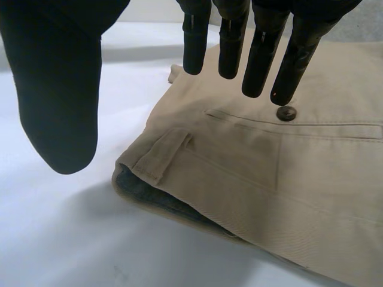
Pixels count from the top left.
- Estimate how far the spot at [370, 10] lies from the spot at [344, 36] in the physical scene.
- The distance from the spot at [344, 36] to the spot at [370, 10] is 7.0 cm.
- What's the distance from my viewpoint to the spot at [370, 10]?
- As far as I can tell, the spot at [370, 10] is 55.9 cm from the camera.
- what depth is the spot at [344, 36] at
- The range from the camera to the spot at [344, 36] is 60.8 cm.
